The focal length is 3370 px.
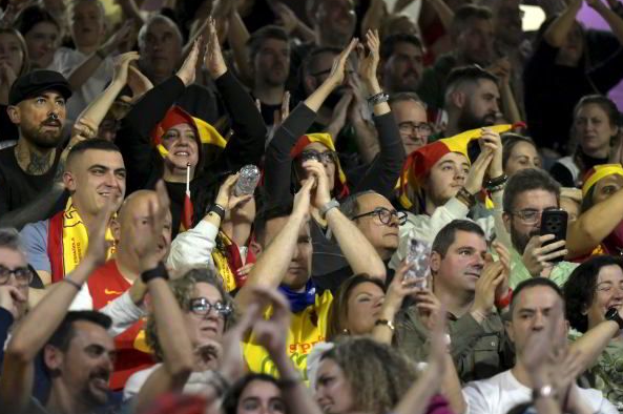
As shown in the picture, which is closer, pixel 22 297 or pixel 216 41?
pixel 22 297

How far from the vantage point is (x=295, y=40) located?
1652cm

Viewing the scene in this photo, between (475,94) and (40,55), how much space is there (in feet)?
6.68

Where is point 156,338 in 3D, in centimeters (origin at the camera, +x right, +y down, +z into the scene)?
(-40, 34, 864)

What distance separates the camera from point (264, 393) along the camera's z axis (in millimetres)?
8035

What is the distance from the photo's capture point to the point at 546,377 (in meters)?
6.88

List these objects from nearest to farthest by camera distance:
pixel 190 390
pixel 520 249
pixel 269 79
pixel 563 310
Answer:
pixel 190 390 < pixel 563 310 < pixel 520 249 < pixel 269 79

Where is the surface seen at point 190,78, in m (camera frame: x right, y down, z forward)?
(-0.45, -0.48, 12.59)

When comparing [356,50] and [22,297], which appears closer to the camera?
[22,297]

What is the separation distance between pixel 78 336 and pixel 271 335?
2889 mm

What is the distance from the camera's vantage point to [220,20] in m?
15.2

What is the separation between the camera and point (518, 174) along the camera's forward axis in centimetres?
1233

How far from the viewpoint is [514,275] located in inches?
465

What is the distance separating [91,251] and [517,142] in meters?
5.96

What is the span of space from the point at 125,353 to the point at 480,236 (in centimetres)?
214

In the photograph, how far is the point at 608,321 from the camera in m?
10.1

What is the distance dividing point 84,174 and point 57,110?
3.36ft

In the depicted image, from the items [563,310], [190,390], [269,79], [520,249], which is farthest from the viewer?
[269,79]

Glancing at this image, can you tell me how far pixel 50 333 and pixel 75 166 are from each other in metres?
3.28

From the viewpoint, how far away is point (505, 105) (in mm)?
15939

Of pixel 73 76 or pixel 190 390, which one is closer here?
pixel 190 390

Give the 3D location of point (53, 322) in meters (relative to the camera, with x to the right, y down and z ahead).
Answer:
(-0.58, 0.26, 7.61)

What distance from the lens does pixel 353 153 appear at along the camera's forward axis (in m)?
14.2
